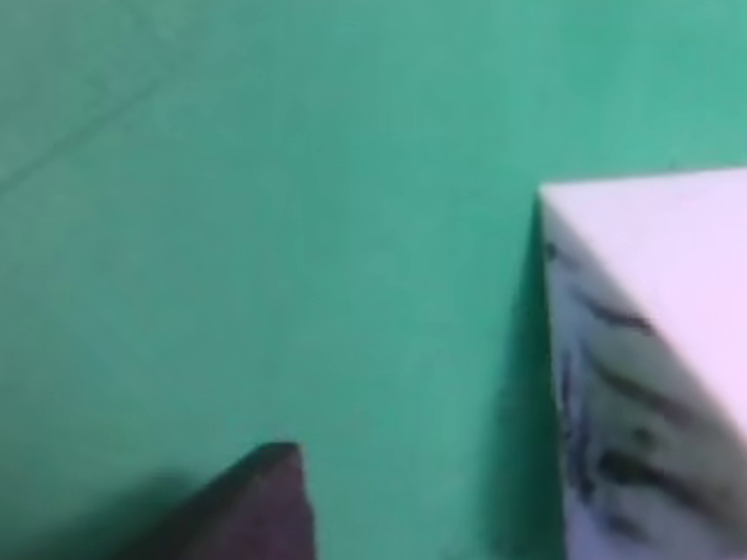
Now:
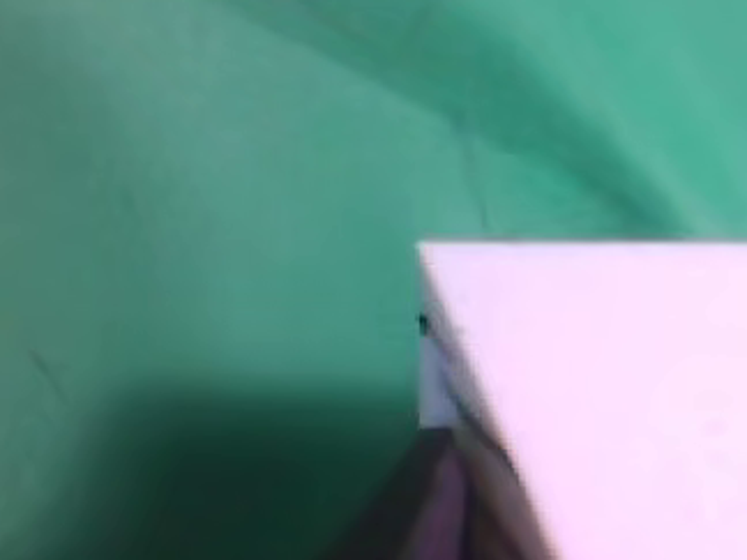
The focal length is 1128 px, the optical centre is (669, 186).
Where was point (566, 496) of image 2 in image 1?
moved
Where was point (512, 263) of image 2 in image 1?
moved
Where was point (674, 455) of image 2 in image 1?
moved
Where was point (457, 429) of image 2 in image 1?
on the gripper
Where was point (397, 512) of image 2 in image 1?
on the gripper
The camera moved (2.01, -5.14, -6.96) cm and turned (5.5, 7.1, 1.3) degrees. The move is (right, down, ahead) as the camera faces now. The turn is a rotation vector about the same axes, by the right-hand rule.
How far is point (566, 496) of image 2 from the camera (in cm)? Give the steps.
Same point in image 1: it moved, so can't triangulate
Estimated depth ≈ 10.0 cm
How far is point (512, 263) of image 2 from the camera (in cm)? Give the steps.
Same point in image 1: it moved, so can't triangulate
Estimated depth ≈ 11.2 cm
